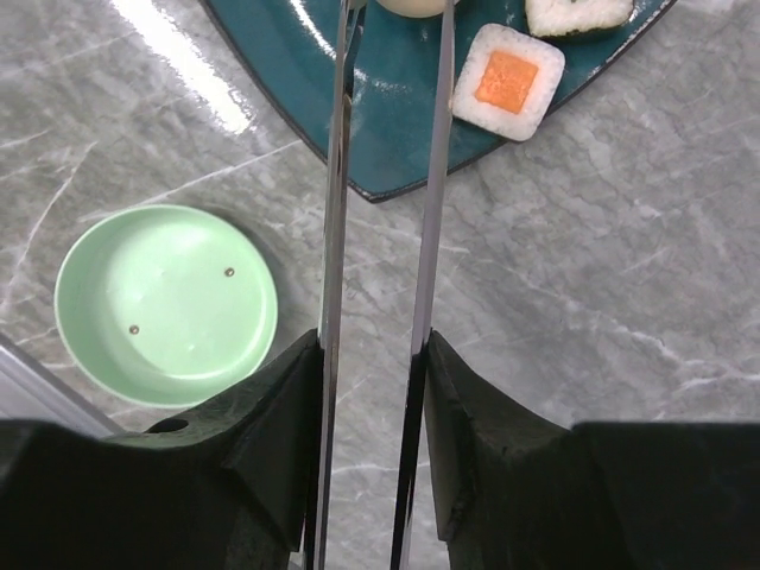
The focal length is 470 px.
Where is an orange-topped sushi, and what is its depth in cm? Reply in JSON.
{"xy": [511, 76], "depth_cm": 19.7}
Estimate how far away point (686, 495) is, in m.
0.030
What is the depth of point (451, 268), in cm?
27.0
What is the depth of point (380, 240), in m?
0.266
